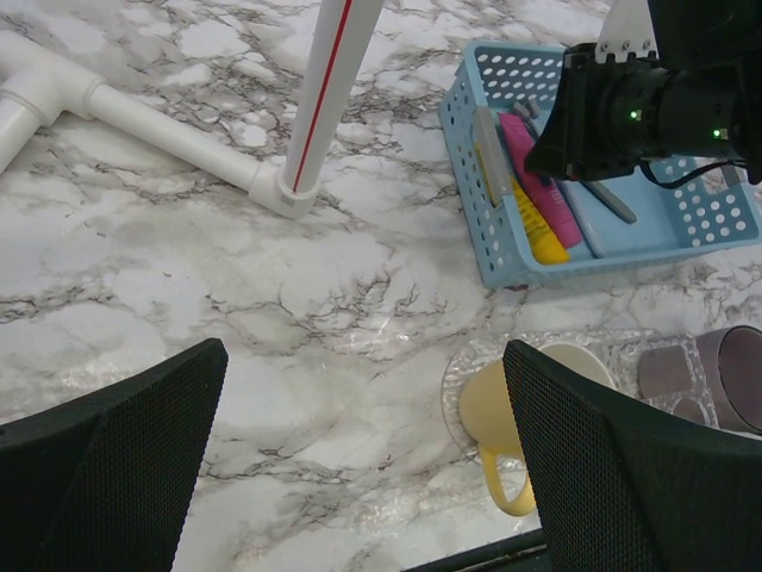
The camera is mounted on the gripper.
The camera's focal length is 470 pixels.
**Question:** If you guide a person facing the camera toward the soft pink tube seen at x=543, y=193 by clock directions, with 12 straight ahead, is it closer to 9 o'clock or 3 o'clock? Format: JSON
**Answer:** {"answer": "9 o'clock"}

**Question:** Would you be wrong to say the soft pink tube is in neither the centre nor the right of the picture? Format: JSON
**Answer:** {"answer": "yes"}

